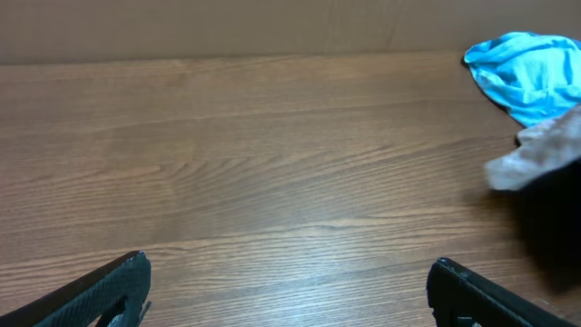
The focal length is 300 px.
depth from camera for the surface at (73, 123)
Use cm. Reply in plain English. The depth is 46.6 centimetres.
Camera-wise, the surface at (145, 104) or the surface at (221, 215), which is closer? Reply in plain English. Pretty sure it's the surface at (221, 215).
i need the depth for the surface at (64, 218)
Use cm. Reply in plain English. About 37.9 centimetres.
